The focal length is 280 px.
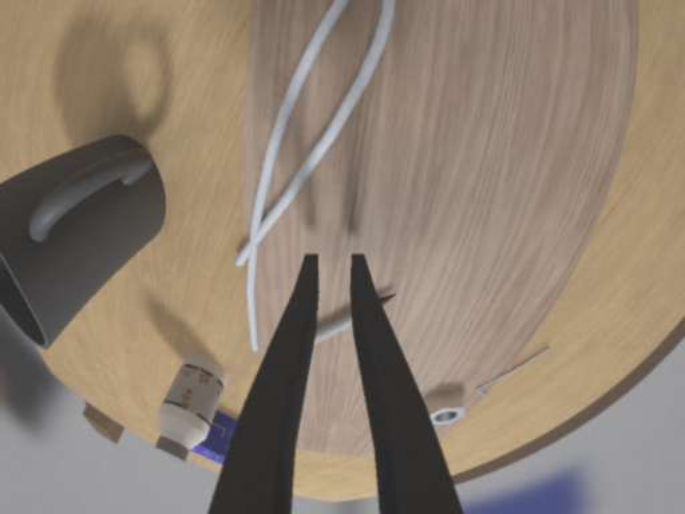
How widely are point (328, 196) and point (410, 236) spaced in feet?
0.168

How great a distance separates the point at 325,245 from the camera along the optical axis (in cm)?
16.1

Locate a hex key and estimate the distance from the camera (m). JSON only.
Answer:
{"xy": [515, 367], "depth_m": 0.216}

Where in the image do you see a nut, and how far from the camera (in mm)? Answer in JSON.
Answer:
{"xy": [444, 404], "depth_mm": 225}

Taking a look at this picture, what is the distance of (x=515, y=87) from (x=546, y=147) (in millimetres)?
39

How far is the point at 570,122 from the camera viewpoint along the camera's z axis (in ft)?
0.351

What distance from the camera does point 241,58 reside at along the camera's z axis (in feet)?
0.356

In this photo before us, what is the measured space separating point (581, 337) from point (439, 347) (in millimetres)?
167

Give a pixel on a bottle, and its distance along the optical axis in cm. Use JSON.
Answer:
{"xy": [190, 406], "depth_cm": 19.1}

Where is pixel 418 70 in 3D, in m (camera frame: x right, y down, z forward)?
(0.036, -0.088, 0.107)

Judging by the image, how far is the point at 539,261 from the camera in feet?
0.513

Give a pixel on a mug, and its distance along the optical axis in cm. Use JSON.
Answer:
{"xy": [78, 233], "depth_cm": 8.4}

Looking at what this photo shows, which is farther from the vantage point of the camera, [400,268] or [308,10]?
[400,268]

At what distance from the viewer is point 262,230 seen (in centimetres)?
15.2

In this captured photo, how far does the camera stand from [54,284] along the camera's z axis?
70 millimetres

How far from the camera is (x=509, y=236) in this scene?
149 millimetres

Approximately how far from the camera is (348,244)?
0.524ft

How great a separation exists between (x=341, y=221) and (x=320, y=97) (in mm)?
68

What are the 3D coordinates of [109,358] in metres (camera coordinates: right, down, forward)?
(-0.344, 0.149, 0.286)

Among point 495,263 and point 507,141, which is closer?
point 507,141

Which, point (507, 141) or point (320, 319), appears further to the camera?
point (320, 319)
